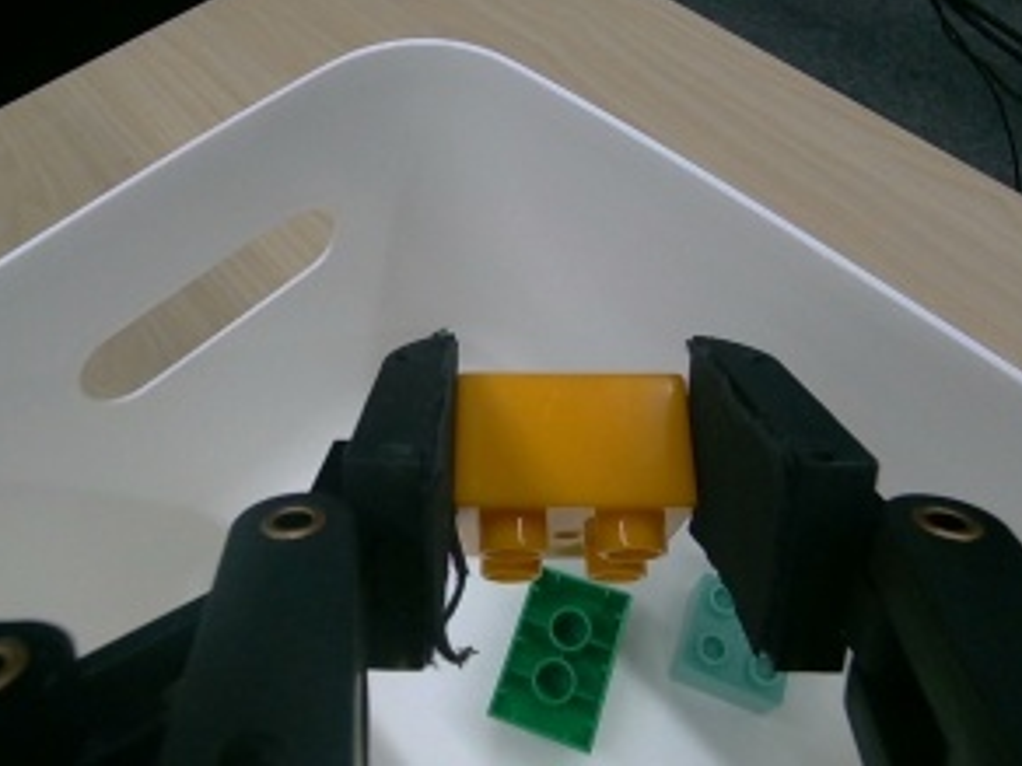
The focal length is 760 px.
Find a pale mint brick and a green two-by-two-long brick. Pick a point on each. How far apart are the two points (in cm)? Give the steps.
Pale mint brick: pixel (722, 648), depth ≈ 23.4 cm
Green two-by-two-long brick: pixel (561, 648), depth ≈ 23.5 cm
Difference in the image plane ≈ 5.0 cm
Depth difference = 23.5 - 23.4 = 0.1 cm
Distance = √(difference in the image plane² + depth difference²) = √(5.0² + 0.1²) = 5.0 cm
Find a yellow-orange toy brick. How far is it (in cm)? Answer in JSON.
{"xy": [572, 442], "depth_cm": 9.5}
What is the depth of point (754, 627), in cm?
7.9
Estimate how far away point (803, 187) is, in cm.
36.5
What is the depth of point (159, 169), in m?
0.178
